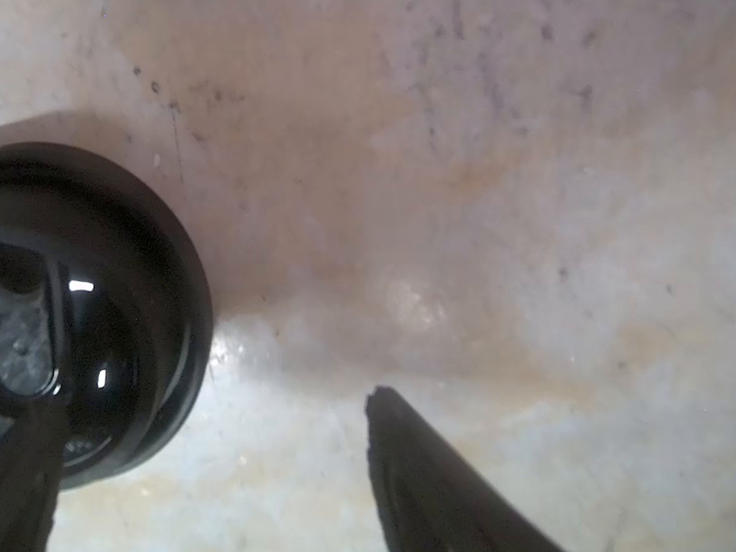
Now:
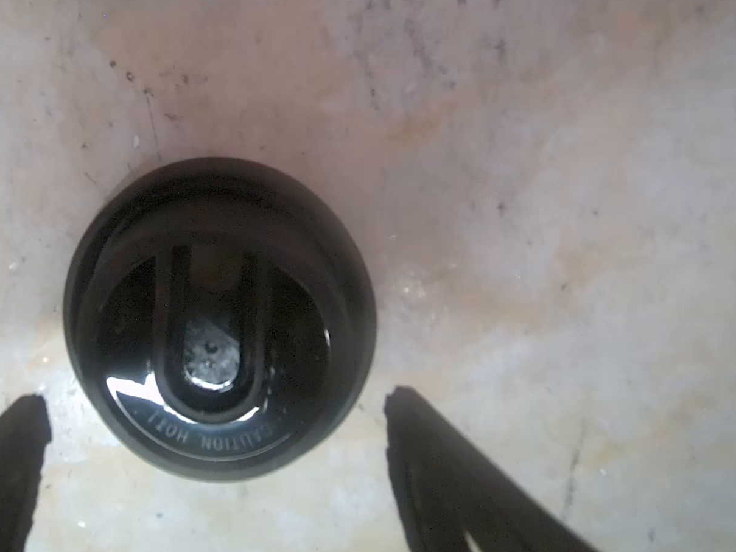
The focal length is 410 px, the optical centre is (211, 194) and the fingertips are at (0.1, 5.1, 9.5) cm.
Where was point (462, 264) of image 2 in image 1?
[510, 330]
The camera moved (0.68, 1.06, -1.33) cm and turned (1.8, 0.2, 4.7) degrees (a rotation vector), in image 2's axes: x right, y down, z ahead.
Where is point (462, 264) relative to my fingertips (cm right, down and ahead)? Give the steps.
Match in image 1: (510, 330)
Lens distortion: small
Without the rotation = (510, 330) rotated by (-1.8, -0.2, -4.7) degrees = (522, 319)
Parallax in x = 522 − 462 = 60 px
Pixels from centre = 522 − 211 = 311 px
Depth = (focal length × move right − pixels from centre × move ahead) ÷ parallax = (410 × 0.68 − 311 × (-1.33)) ÷ 60 = (278.8 − (-413.63)) ÷ 60 = 692.43 ÷ 60 = 11.5 cm
Right of the camera ≈ 7.0 cm
Down from the camera ≈ 1.8 cm
From the fingertips = (right, down, depth) − fingertips = (7.0, 1.8, 11.5) − (0.1, 5.1, 9.5) = (6.9, -3.3, 2.0) cm
Between the fingers? no
